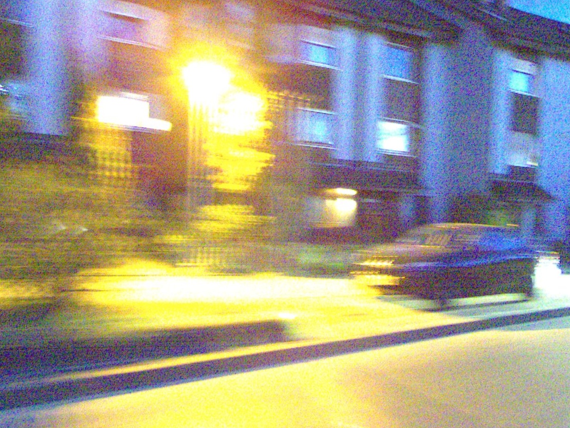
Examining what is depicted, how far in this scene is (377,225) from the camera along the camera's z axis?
1703 cm

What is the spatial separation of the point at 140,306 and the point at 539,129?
19.8 m

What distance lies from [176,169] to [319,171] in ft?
17.4

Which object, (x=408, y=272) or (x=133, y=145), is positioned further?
(x=133, y=145)

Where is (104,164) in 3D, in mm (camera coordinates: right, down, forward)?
(-3539, -915, 9840)

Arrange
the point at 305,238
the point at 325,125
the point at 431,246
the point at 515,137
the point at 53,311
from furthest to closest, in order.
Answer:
1. the point at 515,137
2. the point at 325,125
3. the point at 305,238
4. the point at 431,246
5. the point at 53,311

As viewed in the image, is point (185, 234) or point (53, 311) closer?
point (53, 311)

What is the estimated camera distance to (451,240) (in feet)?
34.9

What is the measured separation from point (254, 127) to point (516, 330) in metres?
6.51

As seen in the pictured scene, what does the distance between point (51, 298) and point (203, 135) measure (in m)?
6.38

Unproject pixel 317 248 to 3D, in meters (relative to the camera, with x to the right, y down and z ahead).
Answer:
(0.80, 0.81, 12.51)

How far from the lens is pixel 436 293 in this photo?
8.51m

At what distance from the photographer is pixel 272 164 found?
11922 mm

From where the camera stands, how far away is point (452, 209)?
62.5 feet

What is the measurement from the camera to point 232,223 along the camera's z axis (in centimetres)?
1256

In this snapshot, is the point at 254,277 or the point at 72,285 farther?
the point at 254,277

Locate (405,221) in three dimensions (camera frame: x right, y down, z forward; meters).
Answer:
(3.73, 0.24, 15.85)

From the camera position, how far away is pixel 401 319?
7509 millimetres

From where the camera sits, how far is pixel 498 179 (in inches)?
752

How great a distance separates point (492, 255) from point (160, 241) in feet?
27.0

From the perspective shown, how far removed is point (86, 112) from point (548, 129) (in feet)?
61.8

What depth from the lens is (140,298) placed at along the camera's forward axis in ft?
22.7

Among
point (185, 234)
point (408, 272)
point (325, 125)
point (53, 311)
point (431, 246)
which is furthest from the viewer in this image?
point (325, 125)
